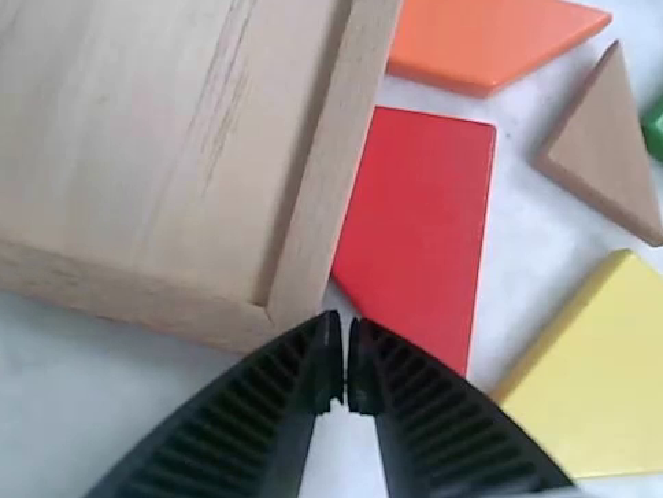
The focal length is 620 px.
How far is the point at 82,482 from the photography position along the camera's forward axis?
0.497 ft

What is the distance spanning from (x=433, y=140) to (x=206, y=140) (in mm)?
56

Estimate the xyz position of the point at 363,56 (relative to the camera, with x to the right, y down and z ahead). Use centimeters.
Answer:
(0.8, -4.6, 15.0)

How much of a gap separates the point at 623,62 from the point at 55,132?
142 mm

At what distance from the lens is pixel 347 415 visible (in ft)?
0.500

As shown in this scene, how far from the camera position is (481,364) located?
0.159m

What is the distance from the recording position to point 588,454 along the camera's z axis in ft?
0.482

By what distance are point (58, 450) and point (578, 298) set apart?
5.21 inches

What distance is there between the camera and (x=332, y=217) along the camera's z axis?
0.479ft

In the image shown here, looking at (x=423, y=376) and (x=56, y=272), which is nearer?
(x=423, y=376)

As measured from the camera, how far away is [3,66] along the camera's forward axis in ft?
0.498

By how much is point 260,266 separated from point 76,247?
0.042 meters

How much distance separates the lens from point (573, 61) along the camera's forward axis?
0.538ft

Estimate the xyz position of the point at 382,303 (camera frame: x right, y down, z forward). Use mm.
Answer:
(13, 14, 152)

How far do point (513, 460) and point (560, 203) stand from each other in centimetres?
9.5

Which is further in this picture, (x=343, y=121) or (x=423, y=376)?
(x=343, y=121)

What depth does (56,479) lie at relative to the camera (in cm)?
15.2

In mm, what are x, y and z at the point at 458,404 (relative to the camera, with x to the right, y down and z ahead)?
(20, 25, 98)

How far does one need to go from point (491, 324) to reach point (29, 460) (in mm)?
116

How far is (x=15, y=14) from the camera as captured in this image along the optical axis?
15.3 centimetres
